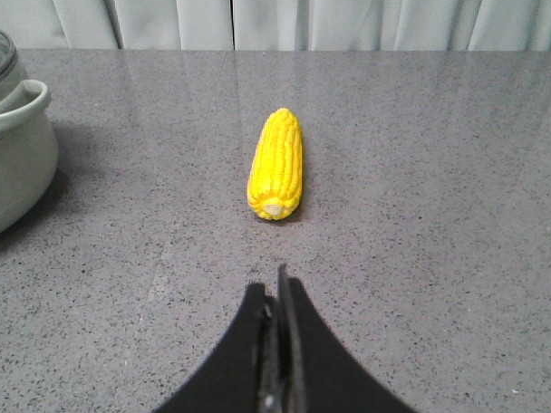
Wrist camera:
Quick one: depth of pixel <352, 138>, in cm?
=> 53.8 centimeters
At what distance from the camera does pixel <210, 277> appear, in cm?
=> 37.4 centimeters
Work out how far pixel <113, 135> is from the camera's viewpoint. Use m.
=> 0.544 meters
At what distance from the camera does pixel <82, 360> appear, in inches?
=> 12.5 inches
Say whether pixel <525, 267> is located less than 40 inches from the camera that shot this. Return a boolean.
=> true
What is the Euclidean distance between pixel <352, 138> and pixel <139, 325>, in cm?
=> 32.7 centimeters
